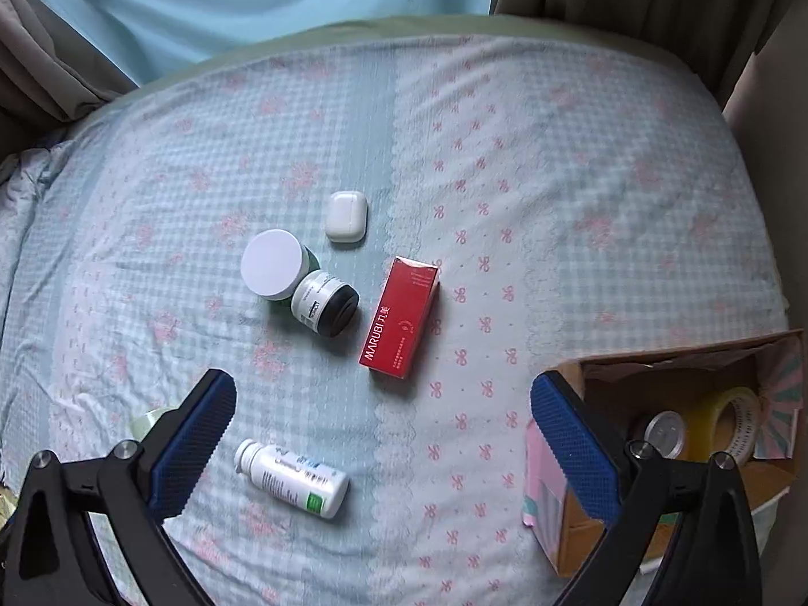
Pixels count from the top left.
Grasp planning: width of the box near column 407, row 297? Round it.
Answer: 4 cm
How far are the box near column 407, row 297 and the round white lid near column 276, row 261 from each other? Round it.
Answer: 13 cm
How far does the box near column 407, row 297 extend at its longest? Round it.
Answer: 10 cm
